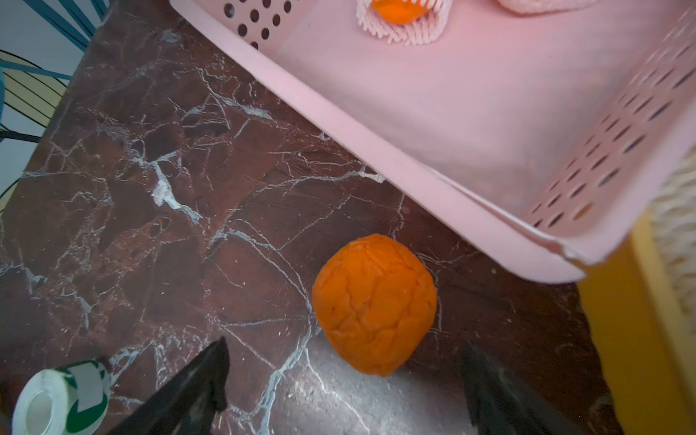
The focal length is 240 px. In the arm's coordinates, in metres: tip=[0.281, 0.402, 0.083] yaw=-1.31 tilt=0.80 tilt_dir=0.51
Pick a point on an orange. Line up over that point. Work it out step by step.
Orange: pixel (373, 290)
Going straight down, the gripper lands at: (350, 347)
Gap right in the picture ≈ 0.012 m
Gap up in the picture ≈ 0.023 m
Picture right, in the arm's axes = (cos(yaw), sin(yaw)) = (cos(-1.31), sin(-1.31)) = (0.258, -0.966)
Picture up, in the arm's axes = (-sin(yaw), cos(yaw)) = (0.966, 0.258)
Move = gap right * picture right + gap up * picture up = 0.012 * (0.258, -0.966) + 0.023 * (0.966, 0.258) = (0.025, -0.006) m
Target = tip + move = (0.281, 0.402) + (0.025, -0.006) = (0.306, 0.396) m
Length of the move = sqrt(0.025^2 + (-0.006)^2) = 0.026 m
Lined up already (within 0.02 m)? 0.026 >= 0.02, so no
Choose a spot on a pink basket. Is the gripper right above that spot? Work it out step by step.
Pink basket: pixel (527, 124)
Going straight down, the gripper lands at: (350, 347)
Gap right in the picture ≈ 0.110 m
Gap up in the picture ≈ 0.123 m
Picture right, in the arm's axes = (cos(yaw), sin(yaw)) = (cos(-1.31), sin(-1.31)) = (0.258, -0.966)
Picture up, in the arm's axes = (-sin(yaw), cos(yaw)) = (0.966, 0.258)
Move = gap right * picture right + gap up * picture up = 0.110 * (0.258, -0.966) + 0.123 * (0.966, 0.258) = (0.147, -0.075) m
Target = tip + move = (0.281, 0.402) + (0.147, -0.075) = (0.428, 0.327) m
Length of the move = sqrt(0.147^2 + (-0.075)^2) = 0.165 m
Lined up (within 0.02 m)? 0.165 >= 0.02, so no
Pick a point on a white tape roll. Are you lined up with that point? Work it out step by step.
White tape roll: pixel (63, 397)
Going straight down, the gripper lands at: (350, 347)
Gap right in the picture ≈ -0.215 m
Gap up in the picture ≈ -0.046 m
Picture right, in the arm's axes = (cos(yaw), sin(yaw)) = (cos(-1.31), sin(-1.31)) = (0.258, -0.966)
Picture up, in the arm's axes = (-sin(yaw), cos(yaw)) = (0.966, 0.258)
Move = gap right * picture right + gap up * picture up = -0.215 * (0.258, -0.966) + (-0.046) * (0.966, 0.258) = (-0.100, 0.196) m
Target = tip + move = (0.281, 0.402) + (-0.100, 0.196) = (0.181, 0.598) m
Length of the move = sqrt((-0.100)^2 + 0.196^2) = 0.220 m
Lined up (within 0.02 m)? 0.220 >= 0.02, so no
